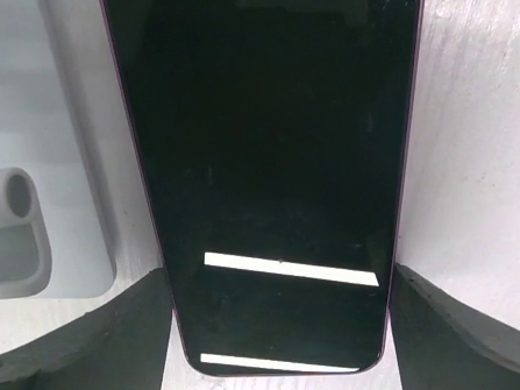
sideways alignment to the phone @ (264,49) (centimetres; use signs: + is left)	+0.3
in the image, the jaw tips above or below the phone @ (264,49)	below
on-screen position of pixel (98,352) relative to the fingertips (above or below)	below
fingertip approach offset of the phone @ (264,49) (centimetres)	1.0
